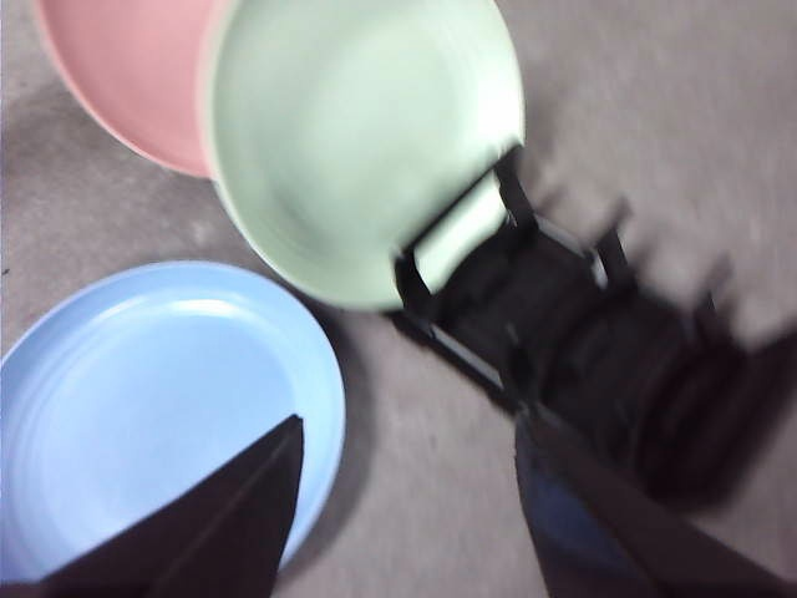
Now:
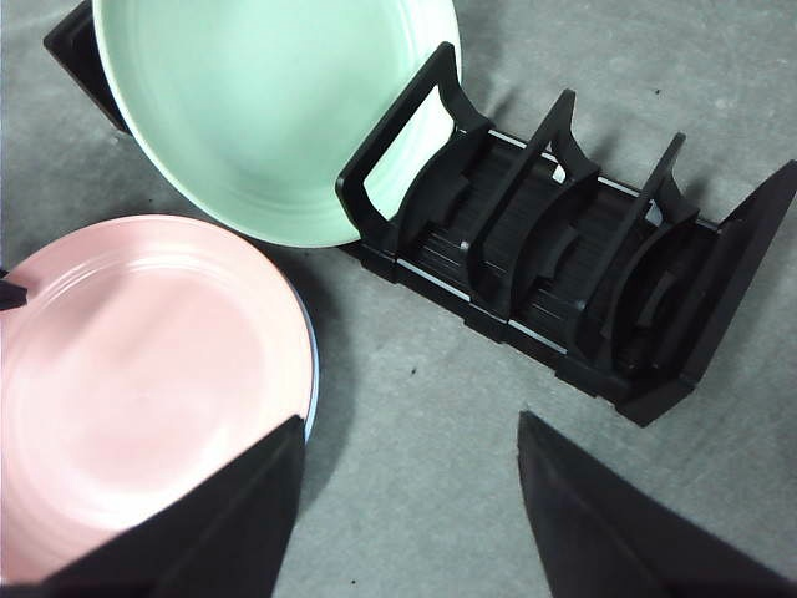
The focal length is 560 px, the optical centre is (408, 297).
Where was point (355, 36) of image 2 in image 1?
[428, 117]
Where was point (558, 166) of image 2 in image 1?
[600, 266]
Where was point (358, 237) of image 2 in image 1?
[400, 304]
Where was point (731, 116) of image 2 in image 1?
[765, 245]
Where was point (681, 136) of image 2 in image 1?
[727, 262]
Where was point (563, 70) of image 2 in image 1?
[611, 176]
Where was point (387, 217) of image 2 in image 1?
[432, 291]
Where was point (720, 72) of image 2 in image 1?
[758, 202]
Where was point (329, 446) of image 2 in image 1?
[339, 507]
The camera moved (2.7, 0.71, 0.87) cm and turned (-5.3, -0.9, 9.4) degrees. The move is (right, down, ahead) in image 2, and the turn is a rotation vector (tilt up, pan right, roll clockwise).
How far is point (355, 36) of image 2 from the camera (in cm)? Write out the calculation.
Match in image 1: (428, 117)
Lens distortion: small
Corrected for the turn = (428, 117) rotated by (5.3, 0.9, -9.4) degrees = (403, 56)
Parallax in x = 403 - 355 = 48 px
Pixels from centre = 403 - 408 = -5 px
Depth = (focal length * move right - pixels from centre * move ahead) / parallax = (560 * 2.7 - (-5) * 0.87) / 48 = (1512 - (-4.35)) / 48 = 1516.35 / 48 = 31.6 cm
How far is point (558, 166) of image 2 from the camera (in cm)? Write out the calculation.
Match in image 1: (600, 266)
Lens distortion: small
Corrected for the turn = (600, 266) rotated by (5.3, 0.9, -9.4) degrees = (600, 181)
Parallax in x = 600 - 558 = 42 px
Pixels from centre = 600 - 408 = 192 px
Depth = (focal length * move right - pixels from centre * move ahead) / parallax = (560 * 2.7 - 192 * 0.87) / 42 = (1512 - 167.04) / 42 = 1344.96 / 42 = 32.0 cm
